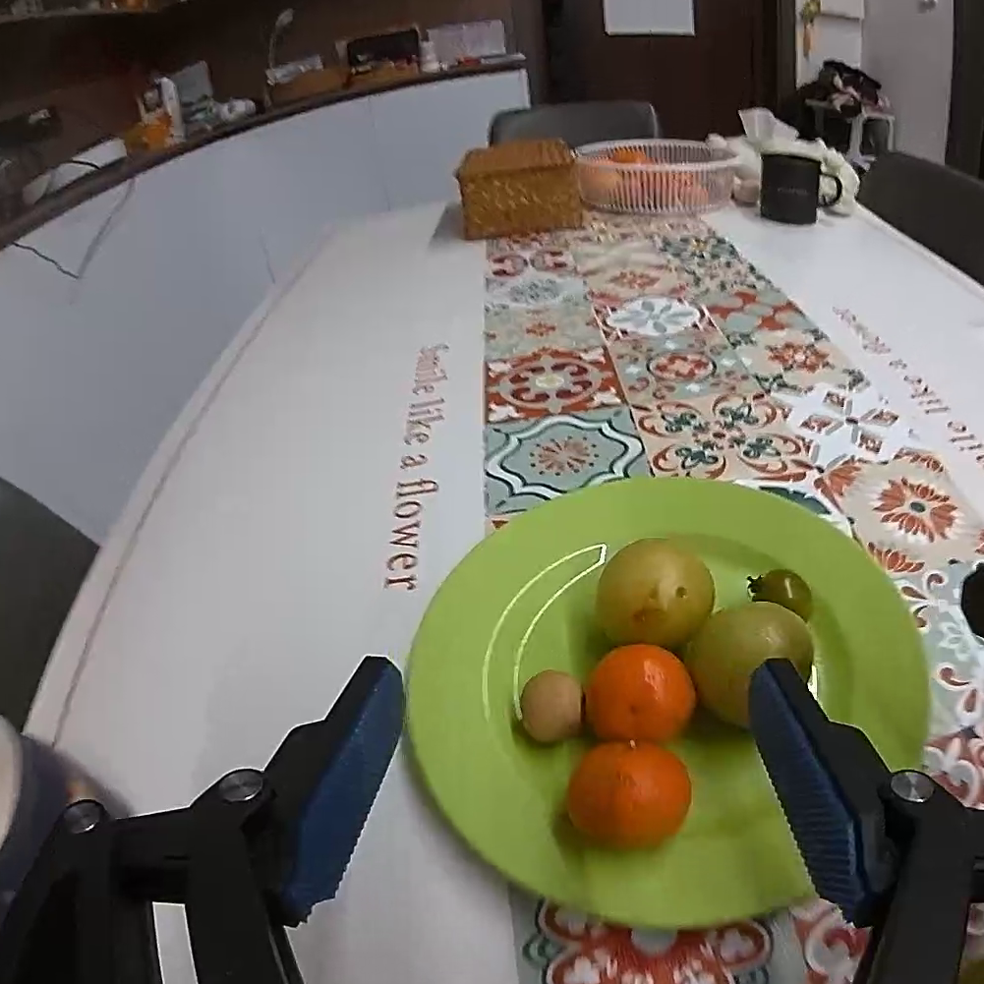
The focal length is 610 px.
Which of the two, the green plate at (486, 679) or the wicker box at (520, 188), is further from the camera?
The wicker box.

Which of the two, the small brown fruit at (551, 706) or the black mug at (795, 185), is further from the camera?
The black mug.

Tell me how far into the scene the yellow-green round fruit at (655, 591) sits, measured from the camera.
22.9 cm.

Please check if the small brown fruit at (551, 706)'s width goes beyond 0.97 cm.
Yes.

